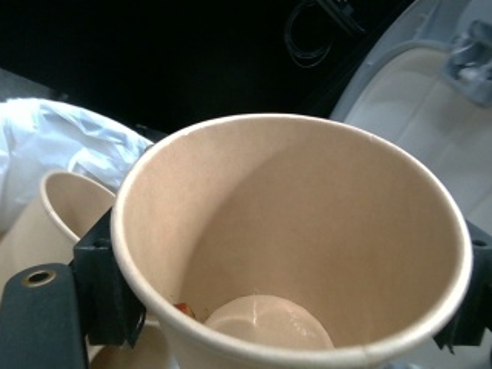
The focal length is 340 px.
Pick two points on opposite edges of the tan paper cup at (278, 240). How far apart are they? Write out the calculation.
Actual span ≈ 7.1 cm
Opposite edges: (114, 242), (468, 239)
Span in the image = √((468 − 114)² + (242 − 239)²) = 354 px
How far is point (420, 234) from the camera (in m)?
0.08
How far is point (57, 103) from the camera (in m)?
0.22
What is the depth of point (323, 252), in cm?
12.7
